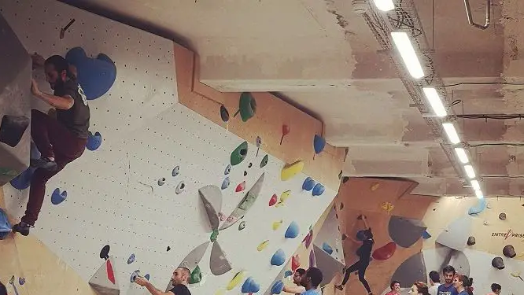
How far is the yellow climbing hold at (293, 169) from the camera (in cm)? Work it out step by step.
Edge pixels: (280, 175), (304, 164)
Real size ~ 33.3 cm
Size in the image = sqrt((304 - 280)**2 + (175 - 164)**2) = 26 px
Focal length ~ 830 px
Depth = focal length * real size / size in the image = 830 * 33.3 / 26 = 1063.0 cm
